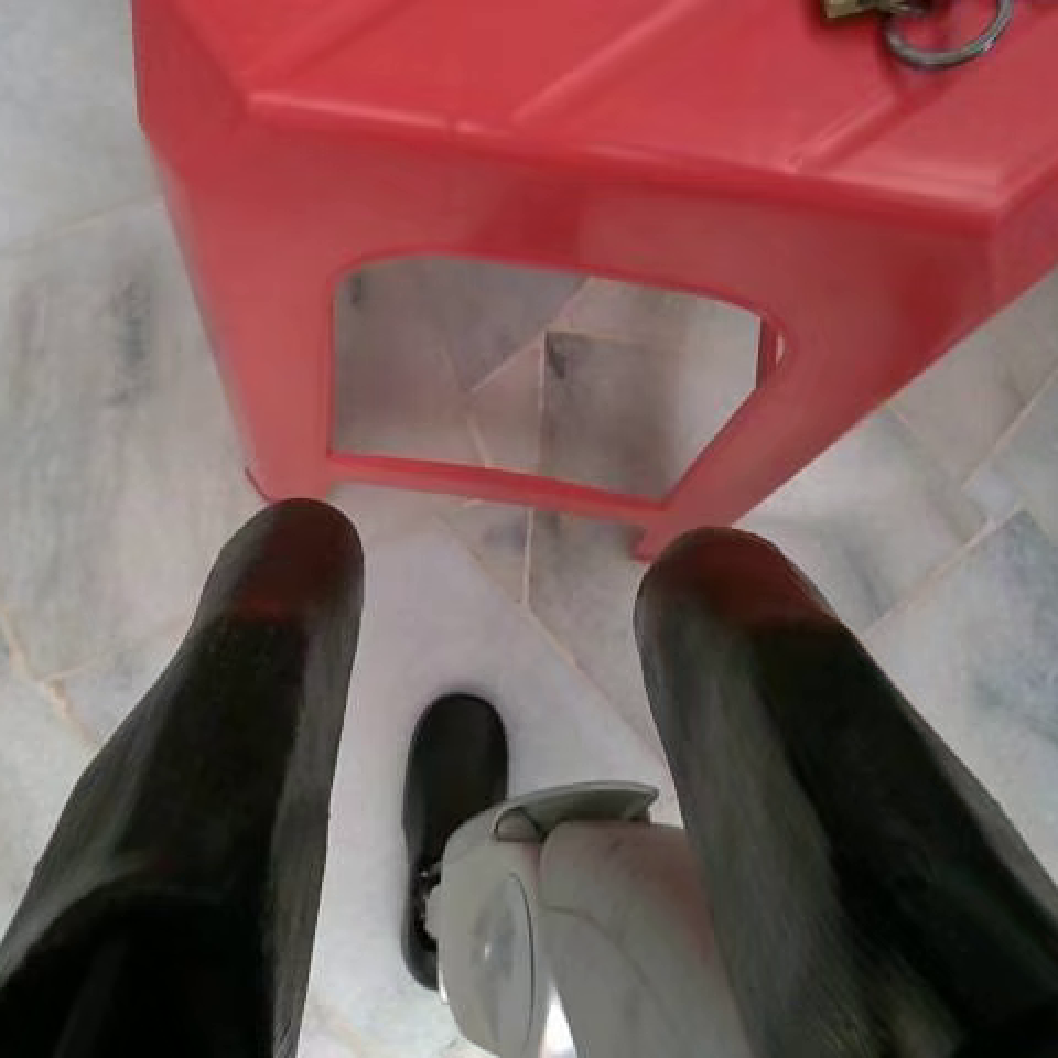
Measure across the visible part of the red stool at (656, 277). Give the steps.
True span ≈ 25.4 cm
Edges: (192, 277), (1037, 277)
Span in pixels = 1037 - 192 = 845 px
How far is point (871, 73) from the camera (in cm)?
22.9
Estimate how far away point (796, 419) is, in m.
0.352
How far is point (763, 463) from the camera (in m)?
0.413
